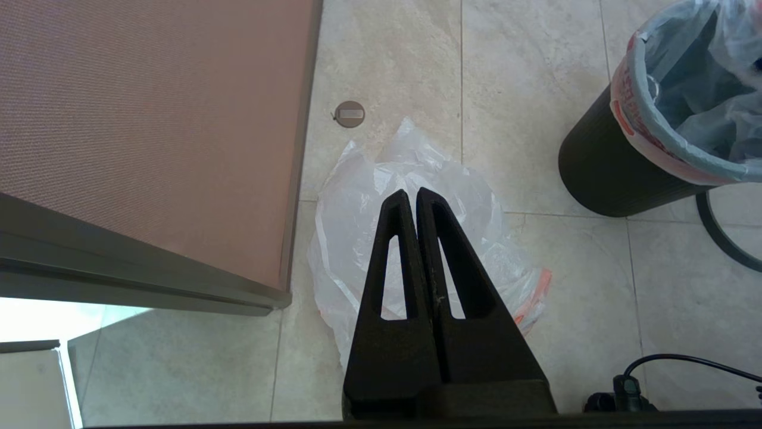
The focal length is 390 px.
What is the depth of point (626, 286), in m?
0.697
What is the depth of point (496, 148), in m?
0.782
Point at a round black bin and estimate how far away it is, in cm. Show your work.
Position in the image: (600, 173)
Opposite edges: (575, 124), (657, 207)
Size in the image = √((657 - 575)² + (207 - 124)²) = 117 px
Physical size ≈ 19.2 cm
Depth = focal length · physical size / size in the image = 390 · 19.2 / 117 = 64.0 cm
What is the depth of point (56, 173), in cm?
17.9
